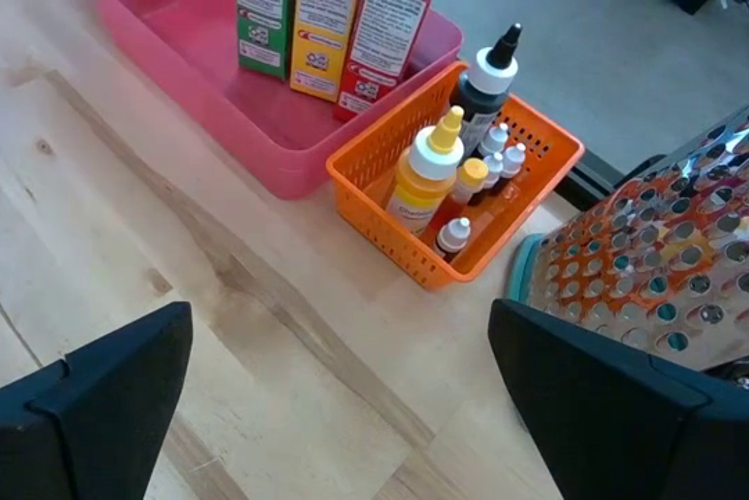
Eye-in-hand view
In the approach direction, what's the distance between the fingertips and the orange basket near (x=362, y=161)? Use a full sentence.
The remaining forward travel before the fingers are even with the orange basket near (x=362, y=161) is 0.214 m.
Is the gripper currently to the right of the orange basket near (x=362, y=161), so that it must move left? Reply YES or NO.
NO
